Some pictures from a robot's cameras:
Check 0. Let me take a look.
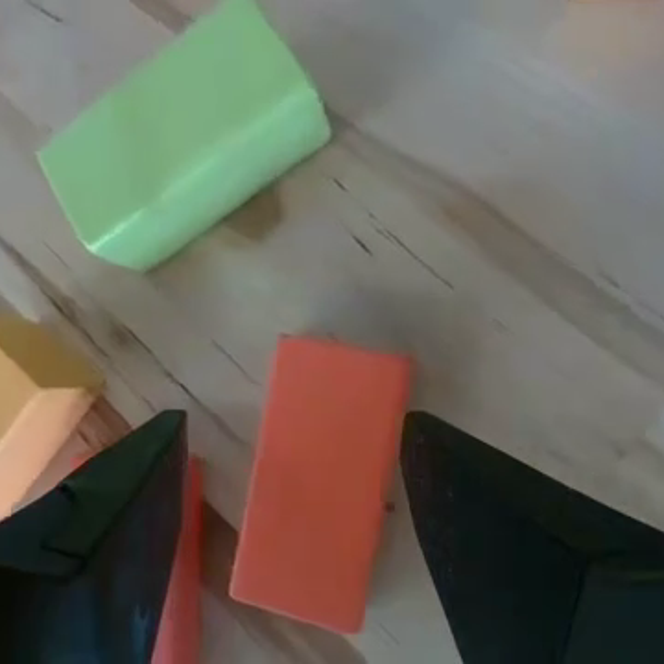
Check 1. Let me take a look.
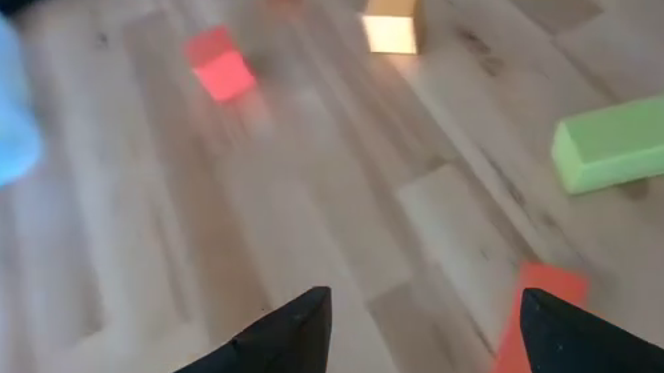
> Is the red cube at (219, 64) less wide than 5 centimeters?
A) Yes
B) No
A) Yes
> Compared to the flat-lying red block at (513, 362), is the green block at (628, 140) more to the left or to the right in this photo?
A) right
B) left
A) right
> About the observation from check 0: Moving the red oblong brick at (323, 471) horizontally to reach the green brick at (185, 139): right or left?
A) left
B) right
A) left
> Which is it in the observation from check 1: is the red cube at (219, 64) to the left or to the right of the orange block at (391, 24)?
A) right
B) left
B) left
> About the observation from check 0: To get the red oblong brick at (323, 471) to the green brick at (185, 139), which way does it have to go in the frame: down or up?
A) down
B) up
B) up
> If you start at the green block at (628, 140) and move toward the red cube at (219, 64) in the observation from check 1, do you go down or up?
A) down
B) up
B) up
